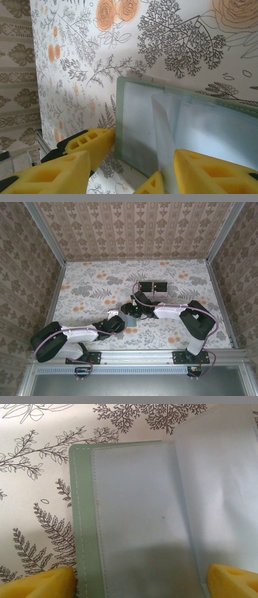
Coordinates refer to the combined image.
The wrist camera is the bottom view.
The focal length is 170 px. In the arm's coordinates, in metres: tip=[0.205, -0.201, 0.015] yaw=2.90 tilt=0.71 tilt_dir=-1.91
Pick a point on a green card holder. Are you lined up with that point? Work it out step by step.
Green card holder: pixel (81, 536)
Going straight down, the gripper lands at: (142, 573)
Gap right in the picture ~ -0.034 m
Gap up in the picture ~ 0.020 m
Picture right, in the arm's axes = (cos(yaw), sin(yaw)) = (cos(2.90), sin(2.90)) = (-0.971, 0.239)
Picture up, in the arm's axes = (-sin(yaw), cos(yaw)) = (-0.239, -0.971)
Move = gap right * picture right + gap up * picture up = -0.034 * (-0.971, 0.239) + 0.020 * (-0.239, -0.971) = (0.028, -0.028) m
Goal = tip + move = (0.205, -0.201) + (0.028, -0.028) = (0.233, -0.229) m
Length of the move = sqrt(0.028**2 + (-0.028)**2) = 0.040 m
Lined up (within 0.02 m)? 0.040 >= 0.02, so no
